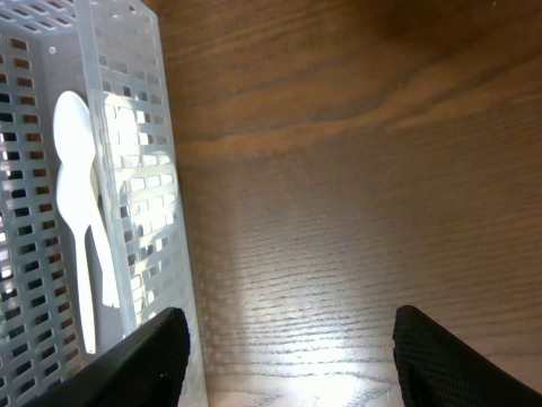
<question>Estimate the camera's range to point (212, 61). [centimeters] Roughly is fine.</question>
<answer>It's 26 centimeters away.</answer>
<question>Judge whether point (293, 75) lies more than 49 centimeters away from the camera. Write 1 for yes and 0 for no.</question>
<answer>0</answer>
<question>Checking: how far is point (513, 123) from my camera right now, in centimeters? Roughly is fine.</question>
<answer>Estimated at 22 centimeters.</answer>
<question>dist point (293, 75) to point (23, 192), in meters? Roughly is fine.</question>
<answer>roughly 0.23 meters</answer>
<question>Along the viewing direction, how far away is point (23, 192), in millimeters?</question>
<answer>Approximately 297 millimeters.</answer>
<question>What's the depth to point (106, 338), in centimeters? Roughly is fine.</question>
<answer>About 31 centimeters.</answer>
